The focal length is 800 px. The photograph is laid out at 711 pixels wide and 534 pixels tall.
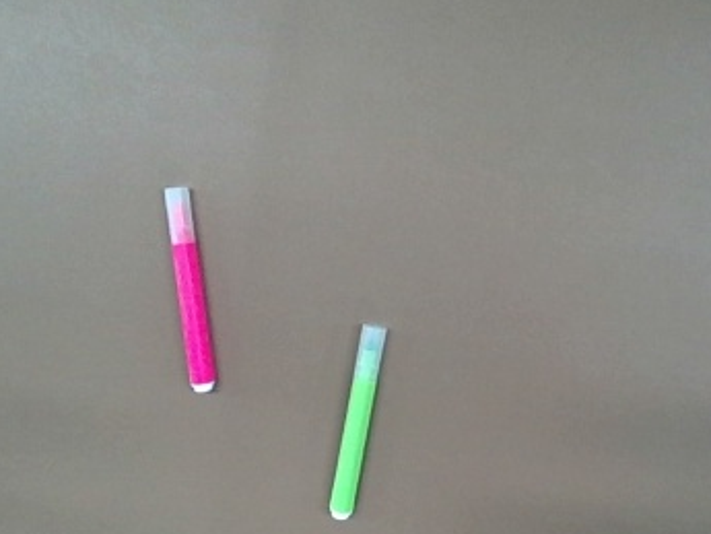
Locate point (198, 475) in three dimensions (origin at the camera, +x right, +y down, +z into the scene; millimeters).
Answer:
(-107, 142, 534)

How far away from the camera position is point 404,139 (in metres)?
0.51

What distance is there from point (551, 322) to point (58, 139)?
33.7cm

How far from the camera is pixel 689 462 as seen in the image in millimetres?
507

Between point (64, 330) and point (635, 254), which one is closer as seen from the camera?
point (635, 254)

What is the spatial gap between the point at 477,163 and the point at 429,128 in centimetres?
3.6

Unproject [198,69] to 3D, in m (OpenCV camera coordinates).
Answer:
(-0.098, -0.122, 0.512)

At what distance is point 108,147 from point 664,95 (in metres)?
0.35

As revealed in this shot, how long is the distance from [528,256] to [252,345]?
0.19 meters

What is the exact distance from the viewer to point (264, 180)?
0.52m

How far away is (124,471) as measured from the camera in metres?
0.54

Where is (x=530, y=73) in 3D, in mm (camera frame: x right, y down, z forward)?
(106, -116, 497)

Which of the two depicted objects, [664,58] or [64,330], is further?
[64,330]

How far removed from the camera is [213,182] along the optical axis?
0.52 meters

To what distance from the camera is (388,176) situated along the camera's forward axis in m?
0.51

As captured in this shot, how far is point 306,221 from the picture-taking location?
515mm

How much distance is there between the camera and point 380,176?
50.9 cm

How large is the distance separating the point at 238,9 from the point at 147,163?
0.11 metres

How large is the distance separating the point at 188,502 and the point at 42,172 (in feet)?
0.79

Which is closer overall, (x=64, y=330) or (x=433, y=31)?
(x=433, y=31)

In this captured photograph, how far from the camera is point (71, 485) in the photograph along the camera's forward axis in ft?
1.78
